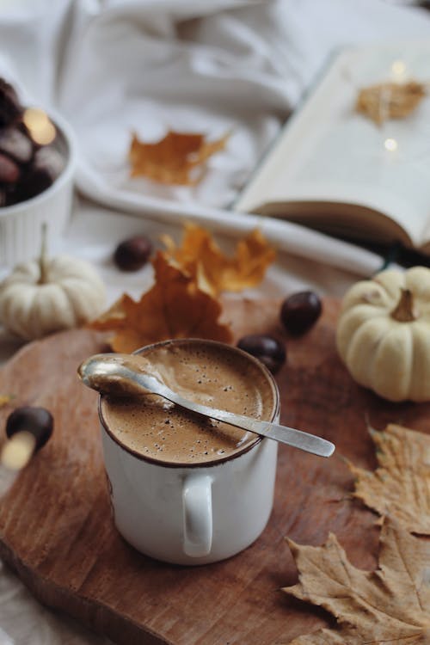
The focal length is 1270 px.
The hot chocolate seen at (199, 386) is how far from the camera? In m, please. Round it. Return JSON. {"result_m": 0.62}
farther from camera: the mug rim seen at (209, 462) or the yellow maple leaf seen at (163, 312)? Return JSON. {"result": "yellow maple leaf"}
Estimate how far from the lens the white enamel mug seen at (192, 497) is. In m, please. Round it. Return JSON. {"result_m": 0.55}
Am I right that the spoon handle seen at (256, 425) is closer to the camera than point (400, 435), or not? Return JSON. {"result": true}
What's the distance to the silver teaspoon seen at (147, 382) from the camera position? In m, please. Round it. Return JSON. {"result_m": 0.60}
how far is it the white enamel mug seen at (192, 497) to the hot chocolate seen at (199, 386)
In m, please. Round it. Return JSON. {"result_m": 0.08}
